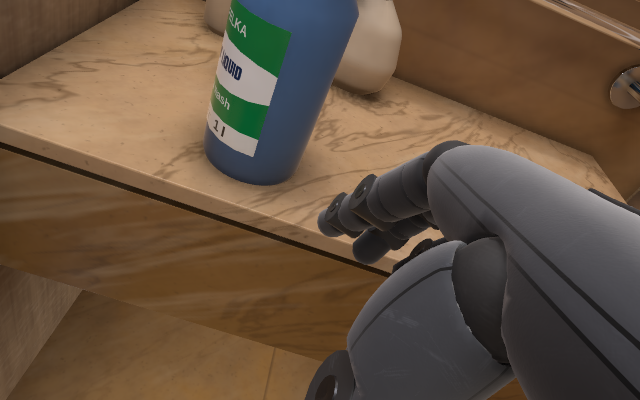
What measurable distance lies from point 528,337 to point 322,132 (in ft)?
1.400

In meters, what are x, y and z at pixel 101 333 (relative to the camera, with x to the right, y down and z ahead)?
(-0.428, 0.261, 0.858)

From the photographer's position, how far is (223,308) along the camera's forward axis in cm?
43.5

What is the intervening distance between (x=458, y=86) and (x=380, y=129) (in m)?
0.230

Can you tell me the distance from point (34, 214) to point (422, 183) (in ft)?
1.222

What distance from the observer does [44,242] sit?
404mm

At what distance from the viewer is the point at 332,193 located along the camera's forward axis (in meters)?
0.405

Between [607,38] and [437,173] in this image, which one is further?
[607,38]

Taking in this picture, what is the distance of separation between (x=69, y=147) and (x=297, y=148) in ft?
0.574

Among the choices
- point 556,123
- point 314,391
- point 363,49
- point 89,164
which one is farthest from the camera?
point 556,123

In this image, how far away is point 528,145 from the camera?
2.198 feet

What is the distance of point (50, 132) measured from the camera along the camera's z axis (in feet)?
1.108

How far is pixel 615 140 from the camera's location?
71.7cm

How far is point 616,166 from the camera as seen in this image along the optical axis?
745 millimetres

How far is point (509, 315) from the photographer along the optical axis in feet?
0.239

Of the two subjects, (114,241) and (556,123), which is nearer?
(114,241)

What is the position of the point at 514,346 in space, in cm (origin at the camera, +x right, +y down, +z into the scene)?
(3.1, 2.4, 7.1)

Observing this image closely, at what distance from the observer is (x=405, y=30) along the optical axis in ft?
2.125

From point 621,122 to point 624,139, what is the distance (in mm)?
34

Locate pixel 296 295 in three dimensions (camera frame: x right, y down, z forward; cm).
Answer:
(-2.2, 9.0, 41.1)

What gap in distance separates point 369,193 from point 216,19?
1.575 ft

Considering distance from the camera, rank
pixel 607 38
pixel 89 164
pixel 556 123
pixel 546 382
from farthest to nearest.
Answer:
pixel 556 123 → pixel 607 38 → pixel 89 164 → pixel 546 382
